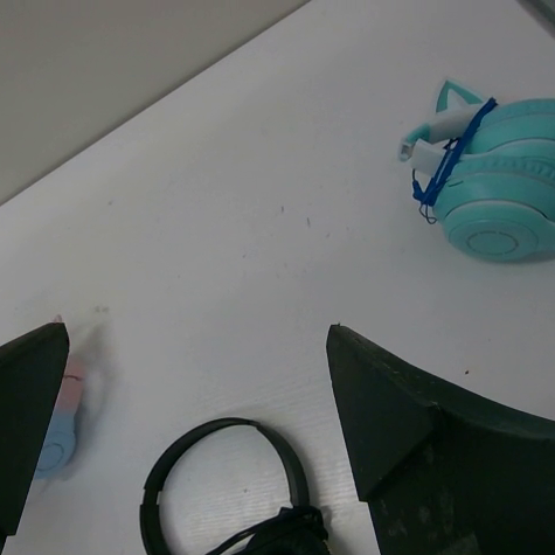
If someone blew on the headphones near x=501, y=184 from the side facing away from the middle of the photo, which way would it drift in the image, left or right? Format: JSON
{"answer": "left"}
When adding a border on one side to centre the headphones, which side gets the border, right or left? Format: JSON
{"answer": "right"}
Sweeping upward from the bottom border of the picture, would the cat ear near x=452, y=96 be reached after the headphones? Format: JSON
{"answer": "yes"}
